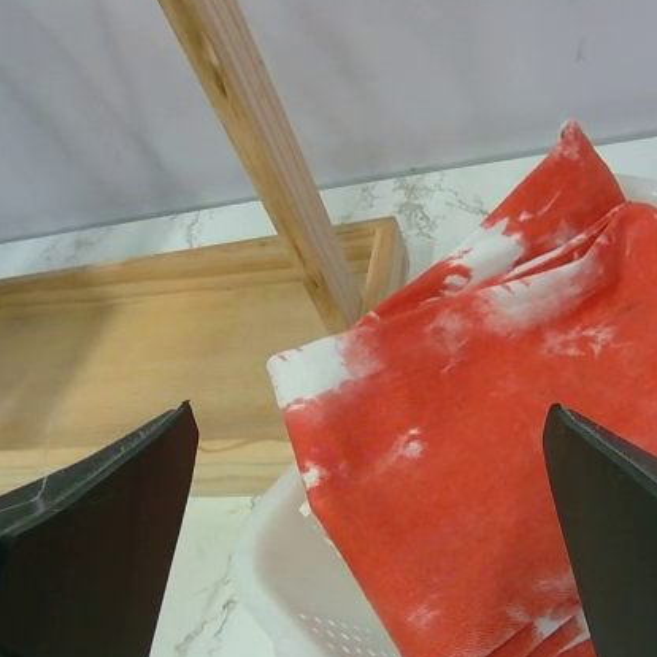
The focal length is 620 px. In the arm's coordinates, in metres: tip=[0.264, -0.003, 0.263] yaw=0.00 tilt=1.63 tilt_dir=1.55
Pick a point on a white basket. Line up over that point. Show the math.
White basket: at (300, 591)
Where the gripper would land: (458, 603)
Error right in the image ~ -0.085 m
Error up in the image ~ 0.033 m
Image right, in the arm's axes = (cos(yaw), sin(yaw)) = (cos(0.00), sin(0.00)) = (1.000, 0.000)
Image up, in the arm's axes = (-sin(yaw), cos(yaw)) = (0.000, 1.000)
Move = error right * image right + error up * image up = -0.085 * (1.000, 0.000) + 0.033 * (0.000, 1.000) = (-0.085, 0.033) m
Target = tip + move = (0.264, -0.003) + (-0.085, 0.033) = (0.179, 0.030) m
Length of the move = sqrt((-0.085)**2 + 0.033**2) = 0.091 m
Already lined up (within 0.02 m)? 0.091 >= 0.02, so no
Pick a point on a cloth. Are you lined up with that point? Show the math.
Cloth: at (589, 300)
Where the gripper would land: (458, 603)
Error right in the image ~ 0.084 m
Error up in the image ~ 0.157 m
Image right, in the arm's axes = (cos(yaw), sin(yaw)) = (cos(0.00), sin(0.00)) = (1.000, 0.000)
Image up, in the arm's axes = (-sin(yaw), cos(yaw)) = (0.000, 1.000)
Move = error right * image right + error up * image up = 0.084 * (1.000, 0.000) + 0.157 * (0.000, 1.000) = (0.084, 0.157) m
Target = tip + move = (0.264, -0.003) + (0.084, 0.157) = (0.348, 0.154) m
Length of the move = sqrt(0.084**2 + 0.157**2) = 0.178 m
Lined up (within 0.02 m)? 0.178 >= 0.02, so no
